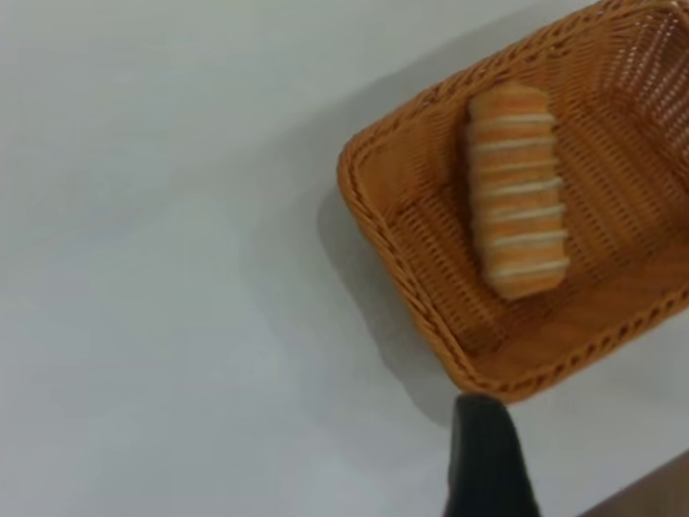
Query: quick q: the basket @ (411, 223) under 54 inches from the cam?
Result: yes
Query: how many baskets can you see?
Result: There is one basket.
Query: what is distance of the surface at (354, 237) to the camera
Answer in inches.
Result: 21.8 inches
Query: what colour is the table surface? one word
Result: White
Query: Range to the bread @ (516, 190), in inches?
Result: 20.9 inches
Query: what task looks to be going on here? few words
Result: Picking or placing bread in a basket
